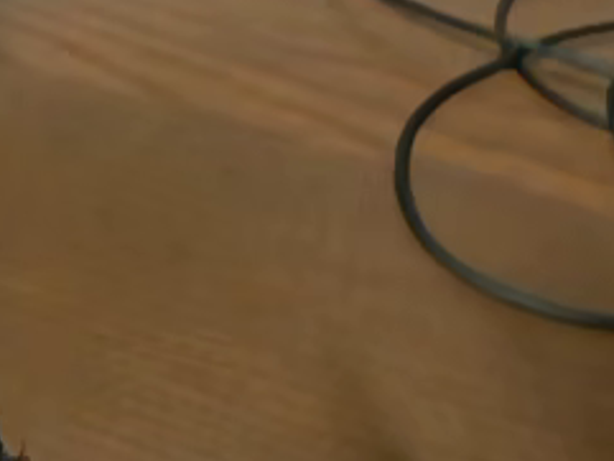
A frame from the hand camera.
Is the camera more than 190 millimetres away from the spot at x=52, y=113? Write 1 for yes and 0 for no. 1
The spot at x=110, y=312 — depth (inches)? 10.4 inches
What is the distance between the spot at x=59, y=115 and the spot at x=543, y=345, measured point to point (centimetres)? 20.0 centimetres
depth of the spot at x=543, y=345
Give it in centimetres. 24.7 centimetres
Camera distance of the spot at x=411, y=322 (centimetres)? 25.5 centimetres
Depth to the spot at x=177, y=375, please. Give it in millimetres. 247 millimetres
